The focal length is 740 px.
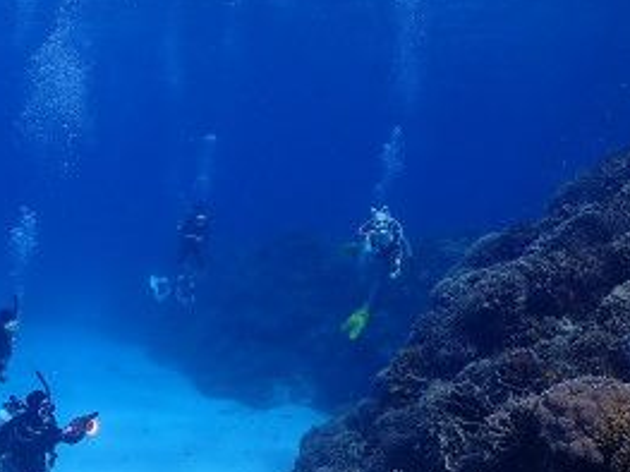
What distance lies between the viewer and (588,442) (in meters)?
5.36

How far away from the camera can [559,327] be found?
8.37 metres

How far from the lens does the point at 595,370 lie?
23.1ft

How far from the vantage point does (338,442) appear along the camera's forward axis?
10898 millimetres

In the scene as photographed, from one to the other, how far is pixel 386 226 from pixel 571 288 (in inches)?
235

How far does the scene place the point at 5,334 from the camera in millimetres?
11458

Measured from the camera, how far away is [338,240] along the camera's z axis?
1074 inches

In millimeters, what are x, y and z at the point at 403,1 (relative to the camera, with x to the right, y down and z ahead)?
(5004, -14216, 45817)

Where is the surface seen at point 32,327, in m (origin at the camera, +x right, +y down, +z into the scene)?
(-13.67, 4.42, 34.02)

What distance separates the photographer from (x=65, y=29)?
49.3 meters

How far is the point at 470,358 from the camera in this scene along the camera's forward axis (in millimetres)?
8976

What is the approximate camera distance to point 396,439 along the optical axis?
812cm

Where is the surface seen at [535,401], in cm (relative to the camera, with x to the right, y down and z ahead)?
(169, 131, 647)
